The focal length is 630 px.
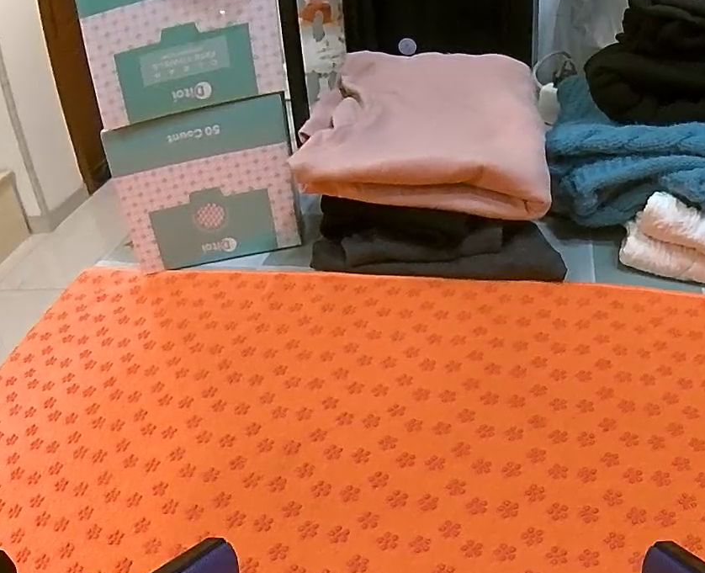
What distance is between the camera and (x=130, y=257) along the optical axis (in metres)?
0.619

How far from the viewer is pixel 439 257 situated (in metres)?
0.508

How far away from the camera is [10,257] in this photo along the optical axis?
8.410ft

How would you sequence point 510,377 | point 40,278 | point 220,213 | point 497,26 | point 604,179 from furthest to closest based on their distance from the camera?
point 40,278, point 497,26, point 220,213, point 604,179, point 510,377

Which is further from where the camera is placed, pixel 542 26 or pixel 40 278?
pixel 40 278

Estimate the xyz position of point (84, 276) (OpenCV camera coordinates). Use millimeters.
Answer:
(-272, -19, 598)

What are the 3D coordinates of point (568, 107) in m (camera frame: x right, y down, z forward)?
(0.217, -0.195, 0.613)

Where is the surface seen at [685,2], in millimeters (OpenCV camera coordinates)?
(249, -239, 412)

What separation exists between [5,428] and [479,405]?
358 mm

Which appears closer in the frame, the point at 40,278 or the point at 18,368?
the point at 18,368

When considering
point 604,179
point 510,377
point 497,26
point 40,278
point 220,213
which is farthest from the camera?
point 40,278

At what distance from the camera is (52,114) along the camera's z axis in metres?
2.652

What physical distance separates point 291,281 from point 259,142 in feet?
0.405

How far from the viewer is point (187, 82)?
488 mm

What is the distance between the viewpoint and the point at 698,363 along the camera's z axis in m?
0.393

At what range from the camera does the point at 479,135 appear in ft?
1.601

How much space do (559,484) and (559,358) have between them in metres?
0.112

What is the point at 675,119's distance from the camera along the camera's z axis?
462mm

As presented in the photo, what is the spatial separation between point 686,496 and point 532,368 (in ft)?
0.460

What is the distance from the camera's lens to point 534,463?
1.125 ft

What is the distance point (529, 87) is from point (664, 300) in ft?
0.760

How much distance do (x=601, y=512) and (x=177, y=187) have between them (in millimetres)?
429

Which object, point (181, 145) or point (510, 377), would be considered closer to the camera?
point (510, 377)
